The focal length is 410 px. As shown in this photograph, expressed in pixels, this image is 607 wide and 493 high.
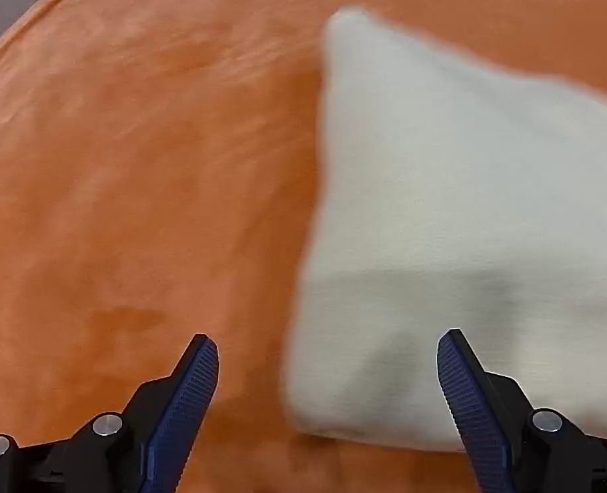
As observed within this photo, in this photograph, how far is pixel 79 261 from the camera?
0.21 metres

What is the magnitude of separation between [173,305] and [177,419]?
121 millimetres

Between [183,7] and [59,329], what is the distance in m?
0.35

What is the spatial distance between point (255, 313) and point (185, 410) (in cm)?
11.0

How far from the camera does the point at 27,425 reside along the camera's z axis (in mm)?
157

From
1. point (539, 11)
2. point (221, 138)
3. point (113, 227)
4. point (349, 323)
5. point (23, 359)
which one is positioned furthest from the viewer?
point (539, 11)

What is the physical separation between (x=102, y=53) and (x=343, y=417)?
36.7 centimetres

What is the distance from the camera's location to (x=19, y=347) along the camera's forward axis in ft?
0.58

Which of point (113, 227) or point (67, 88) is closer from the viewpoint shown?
point (113, 227)

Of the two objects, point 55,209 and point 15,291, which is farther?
point 55,209

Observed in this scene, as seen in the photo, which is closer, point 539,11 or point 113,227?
point 113,227

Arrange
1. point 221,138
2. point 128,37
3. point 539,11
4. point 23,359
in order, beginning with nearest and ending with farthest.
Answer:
1. point 23,359
2. point 221,138
3. point 128,37
4. point 539,11

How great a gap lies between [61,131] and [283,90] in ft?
0.57

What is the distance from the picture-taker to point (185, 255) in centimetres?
21.3

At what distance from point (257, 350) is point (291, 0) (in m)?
0.36

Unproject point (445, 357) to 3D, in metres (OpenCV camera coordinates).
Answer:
(0.039, 0.031, 0.106)

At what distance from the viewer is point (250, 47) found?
32.4cm

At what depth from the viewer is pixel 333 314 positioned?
147 mm

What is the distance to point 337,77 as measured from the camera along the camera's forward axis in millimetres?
214

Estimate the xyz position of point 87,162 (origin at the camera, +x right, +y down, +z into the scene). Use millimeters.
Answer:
(-148, -56, 248)

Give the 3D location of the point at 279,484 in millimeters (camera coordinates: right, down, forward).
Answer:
(-12, 101, 154)

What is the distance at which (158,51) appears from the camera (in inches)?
12.61

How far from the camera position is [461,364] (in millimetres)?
95
